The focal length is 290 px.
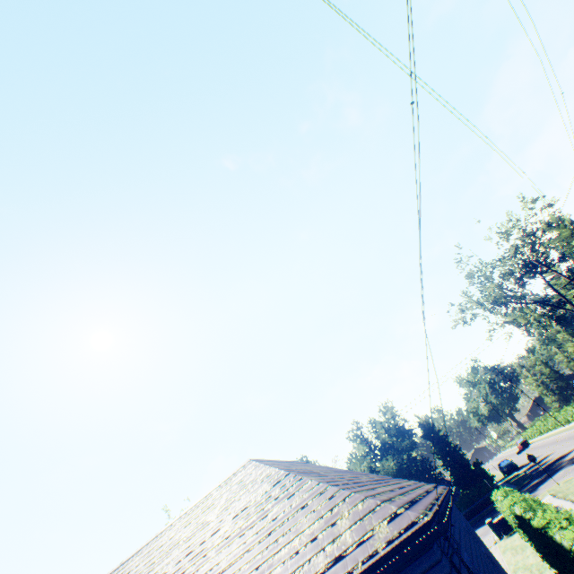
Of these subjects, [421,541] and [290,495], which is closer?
[421,541]

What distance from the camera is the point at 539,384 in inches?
2874

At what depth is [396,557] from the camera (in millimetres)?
4191

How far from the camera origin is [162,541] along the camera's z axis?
10.8m

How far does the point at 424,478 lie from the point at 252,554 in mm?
34504

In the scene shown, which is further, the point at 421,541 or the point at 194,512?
the point at 194,512

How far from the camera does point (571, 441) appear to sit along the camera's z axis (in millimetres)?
30062

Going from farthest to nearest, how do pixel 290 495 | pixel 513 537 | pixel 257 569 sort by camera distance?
1. pixel 513 537
2. pixel 290 495
3. pixel 257 569

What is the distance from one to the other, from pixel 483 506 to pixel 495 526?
16.1m

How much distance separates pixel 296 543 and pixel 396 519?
2425 millimetres

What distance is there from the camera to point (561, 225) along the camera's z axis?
22781mm

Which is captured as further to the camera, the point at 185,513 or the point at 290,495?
the point at 185,513

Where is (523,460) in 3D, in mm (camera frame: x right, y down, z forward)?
(36154, 26550, 43906)

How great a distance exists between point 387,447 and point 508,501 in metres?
24.6

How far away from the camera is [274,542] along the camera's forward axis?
636 centimetres

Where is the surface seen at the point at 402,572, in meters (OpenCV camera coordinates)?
(1.77, 4.39, 4.41)

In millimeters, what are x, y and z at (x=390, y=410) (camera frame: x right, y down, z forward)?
(13242, 15764, 36688)

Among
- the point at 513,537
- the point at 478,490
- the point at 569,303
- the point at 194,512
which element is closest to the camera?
the point at 194,512

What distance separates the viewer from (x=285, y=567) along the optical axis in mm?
5547

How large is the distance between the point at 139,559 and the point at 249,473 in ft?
18.4

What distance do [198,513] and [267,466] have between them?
3506 millimetres

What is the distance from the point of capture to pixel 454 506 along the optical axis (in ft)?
37.1

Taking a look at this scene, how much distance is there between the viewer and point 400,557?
418 centimetres
